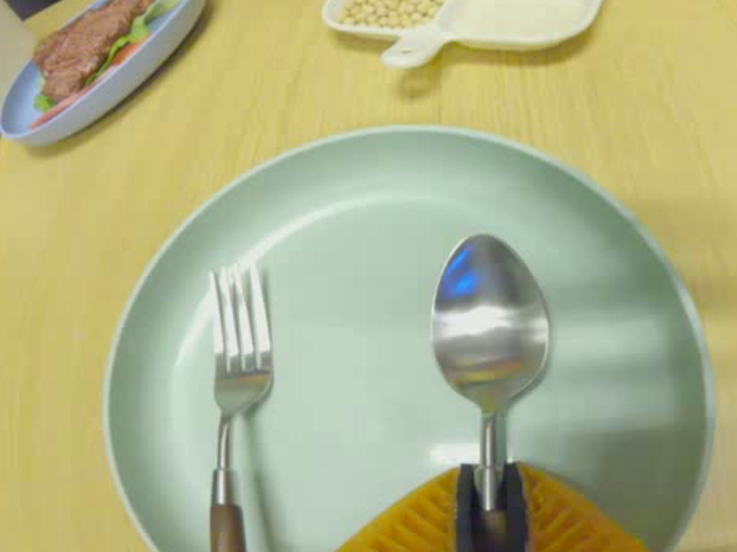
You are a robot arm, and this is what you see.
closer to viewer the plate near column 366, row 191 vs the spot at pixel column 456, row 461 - The spot at pixel column 456, row 461.
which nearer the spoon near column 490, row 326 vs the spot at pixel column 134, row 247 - The spoon near column 490, row 326.
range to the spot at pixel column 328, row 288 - 0.20 metres.
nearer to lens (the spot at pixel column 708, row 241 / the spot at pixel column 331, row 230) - The spot at pixel column 708, row 241.
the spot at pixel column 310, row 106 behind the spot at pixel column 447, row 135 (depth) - 0.07 metres.
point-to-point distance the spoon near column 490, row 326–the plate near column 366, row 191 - 0.08 metres.
